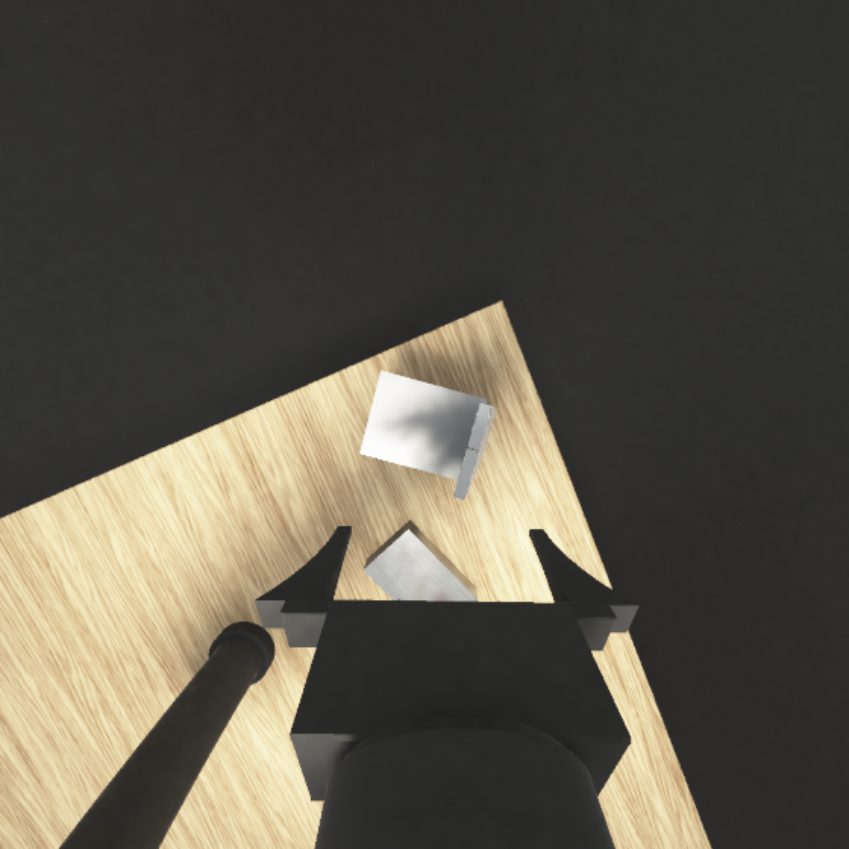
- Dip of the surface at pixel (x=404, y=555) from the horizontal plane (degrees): 0°
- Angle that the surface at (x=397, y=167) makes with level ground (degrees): 0°
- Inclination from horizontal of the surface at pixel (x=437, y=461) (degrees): 0°
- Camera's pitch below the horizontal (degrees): 84°
